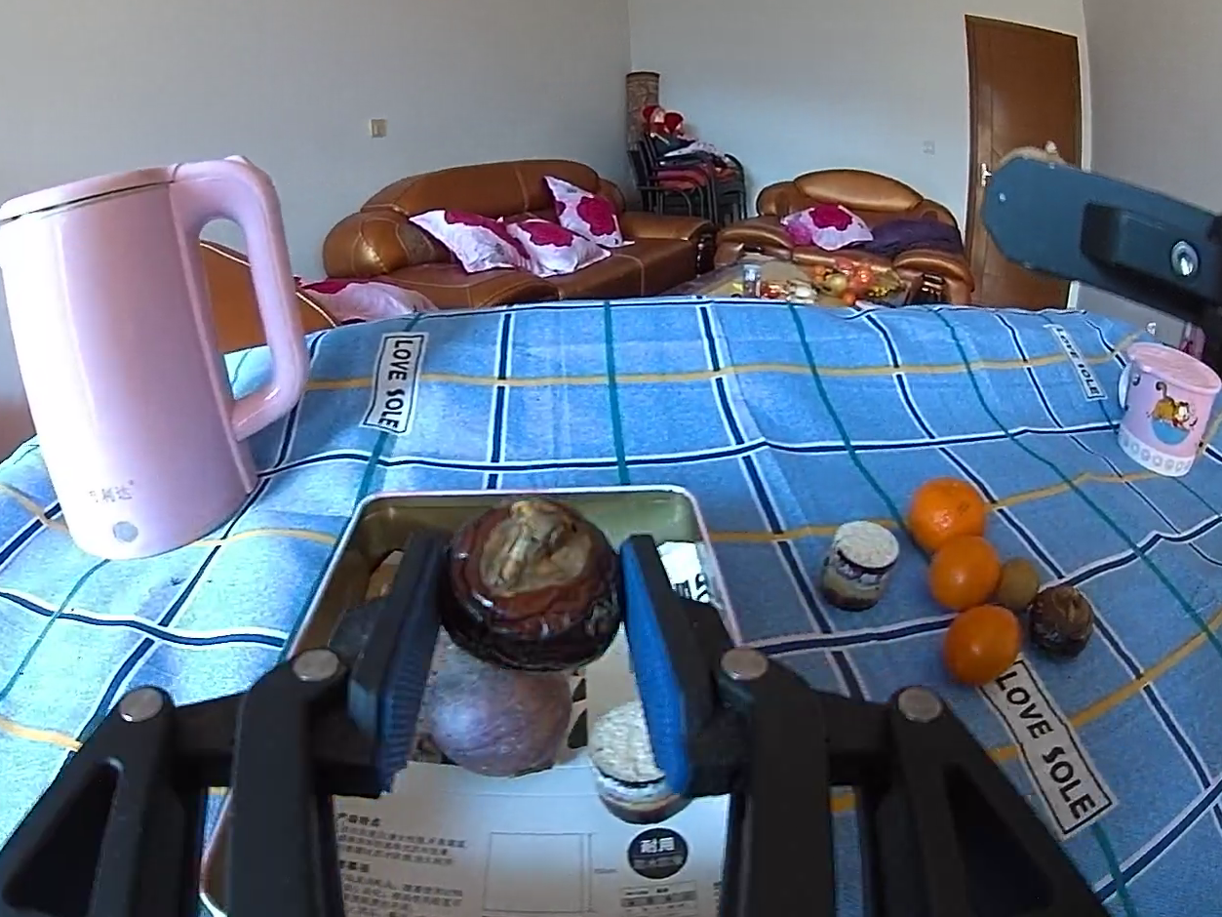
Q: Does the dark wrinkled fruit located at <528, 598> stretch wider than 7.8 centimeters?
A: No.
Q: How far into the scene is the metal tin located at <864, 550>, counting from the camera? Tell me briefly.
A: Maybe 22.9 centimeters.
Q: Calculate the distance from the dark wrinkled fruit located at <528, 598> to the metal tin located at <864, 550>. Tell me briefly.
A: Estimated: 19.7 centimeters.
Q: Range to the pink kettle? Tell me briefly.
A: Roughly 27.9 centimeters from the viewpoint.
